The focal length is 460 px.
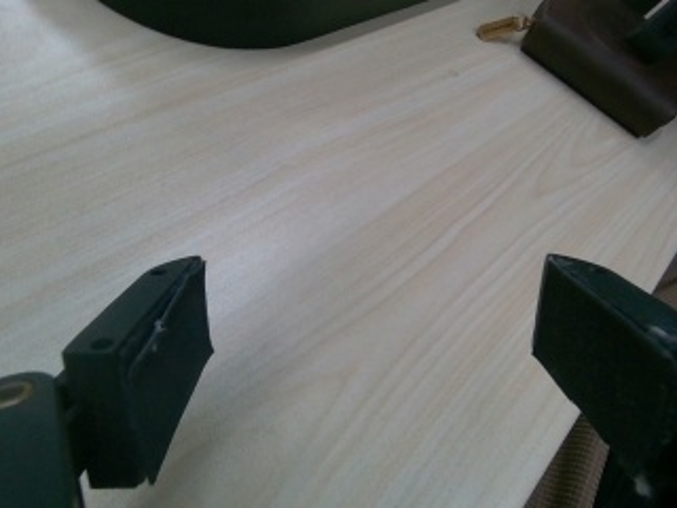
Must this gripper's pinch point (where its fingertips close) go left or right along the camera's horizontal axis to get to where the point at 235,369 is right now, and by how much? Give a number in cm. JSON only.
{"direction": "left", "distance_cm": 3.9}

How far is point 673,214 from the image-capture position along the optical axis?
0.863 feet

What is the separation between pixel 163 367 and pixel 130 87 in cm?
13.9

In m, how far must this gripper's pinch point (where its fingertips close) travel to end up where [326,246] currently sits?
0.061

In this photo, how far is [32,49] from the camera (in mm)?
168

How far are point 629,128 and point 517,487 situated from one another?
0.238 m

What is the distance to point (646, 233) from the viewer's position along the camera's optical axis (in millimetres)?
245

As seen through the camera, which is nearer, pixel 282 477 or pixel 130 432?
pixel 130 432

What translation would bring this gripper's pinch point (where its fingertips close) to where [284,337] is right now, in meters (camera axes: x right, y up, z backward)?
(-0.025, -0.021, -0.037)

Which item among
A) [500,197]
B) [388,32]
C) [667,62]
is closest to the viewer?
[500,197]

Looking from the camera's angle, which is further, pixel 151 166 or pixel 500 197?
pixel 500 197

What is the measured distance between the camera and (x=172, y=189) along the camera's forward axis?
0.161m

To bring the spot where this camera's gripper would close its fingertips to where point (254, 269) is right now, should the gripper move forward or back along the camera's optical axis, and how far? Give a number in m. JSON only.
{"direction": "forward", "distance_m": 0.044}

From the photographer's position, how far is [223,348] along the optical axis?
141 millimetres

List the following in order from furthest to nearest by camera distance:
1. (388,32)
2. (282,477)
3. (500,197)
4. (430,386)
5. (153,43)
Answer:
1. (388,32)
2. (500,197)
3. (153,43)
4. (430,386)
5. (282,477)

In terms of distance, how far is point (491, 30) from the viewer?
28.1 cm

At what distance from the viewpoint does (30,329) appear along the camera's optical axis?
12.5 centimetres

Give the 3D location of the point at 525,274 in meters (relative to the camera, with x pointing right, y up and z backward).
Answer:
(0.081, -0.009, -0.200)

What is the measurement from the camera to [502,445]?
15.8 centimetres

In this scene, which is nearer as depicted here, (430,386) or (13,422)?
(13,422)

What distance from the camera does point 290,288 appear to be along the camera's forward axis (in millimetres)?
158

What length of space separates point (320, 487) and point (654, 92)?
28.8cm

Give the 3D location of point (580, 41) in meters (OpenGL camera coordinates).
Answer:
(0.143, 0.126, -0.273)

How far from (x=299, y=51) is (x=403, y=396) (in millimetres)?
163

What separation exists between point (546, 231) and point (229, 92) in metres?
0.158

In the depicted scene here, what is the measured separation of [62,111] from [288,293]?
10.4cm

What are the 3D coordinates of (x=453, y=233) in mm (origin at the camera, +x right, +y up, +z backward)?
(49, 9, -197)
